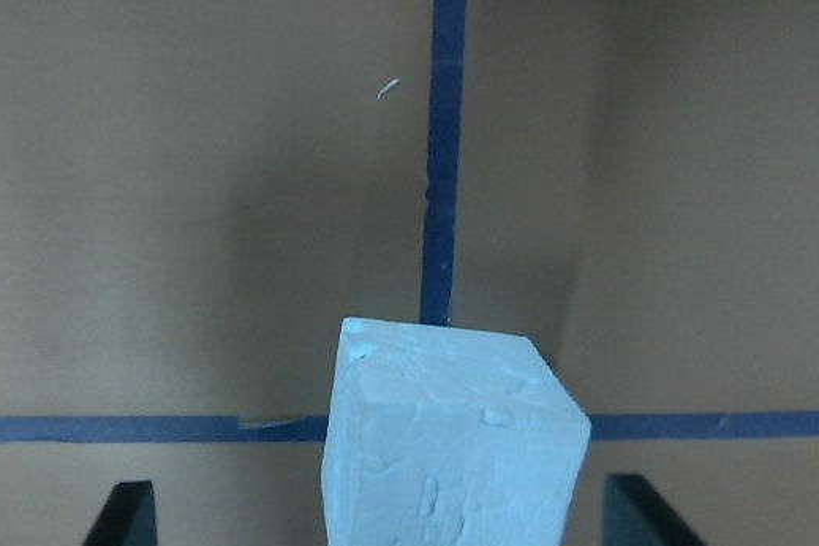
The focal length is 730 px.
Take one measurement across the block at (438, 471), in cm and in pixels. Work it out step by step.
Actual size ≈ 6.7 cm
Endpoints: (324, 459), (573, 486)
Size in the image = √((573 - 324)² + (486 - 459)²) = 250 px
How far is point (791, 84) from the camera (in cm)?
21.8
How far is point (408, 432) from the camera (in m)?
0.176
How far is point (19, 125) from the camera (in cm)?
21.7
